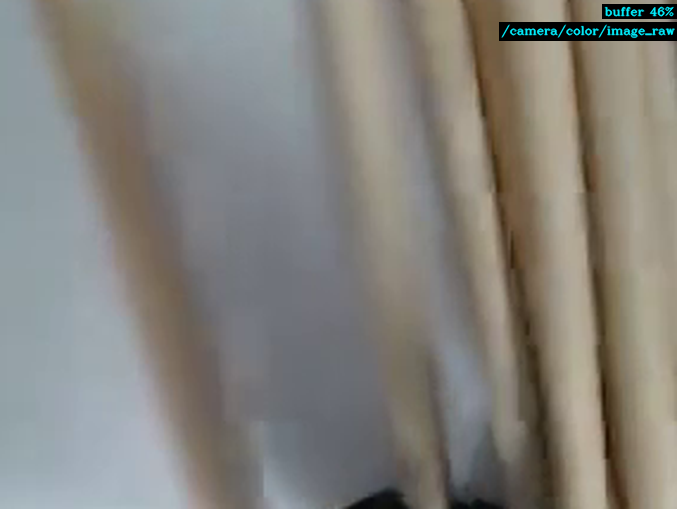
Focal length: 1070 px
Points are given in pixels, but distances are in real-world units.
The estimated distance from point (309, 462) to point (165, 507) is 0.018 m.
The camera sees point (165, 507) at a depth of 0.133 m.
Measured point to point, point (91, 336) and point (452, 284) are 0.042 m apart.
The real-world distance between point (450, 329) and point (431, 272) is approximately 0.007 m.
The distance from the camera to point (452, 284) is 0.125 m.
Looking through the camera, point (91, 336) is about 0.127 m away.
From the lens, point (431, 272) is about 0.125 m away.
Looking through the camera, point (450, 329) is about 0.127 m away.
